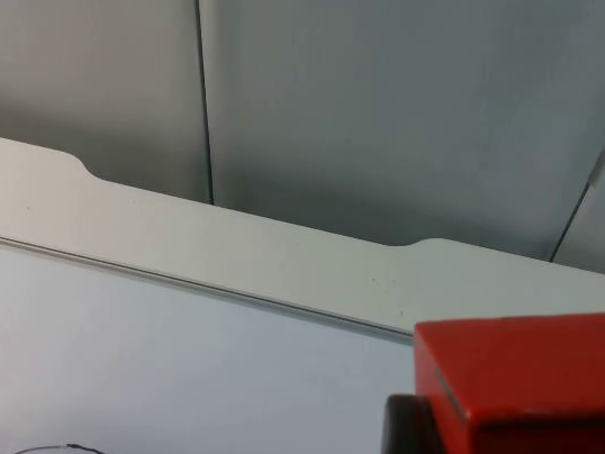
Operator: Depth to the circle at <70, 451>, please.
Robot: 52.4cm.
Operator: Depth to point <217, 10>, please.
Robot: 63.9cm.
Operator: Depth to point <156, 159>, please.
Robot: 80.3cm.
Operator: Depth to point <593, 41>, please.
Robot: 56.1cm.
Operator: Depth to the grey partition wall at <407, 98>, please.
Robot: 64.7cm.
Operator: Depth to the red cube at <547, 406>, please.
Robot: 8.0cm.
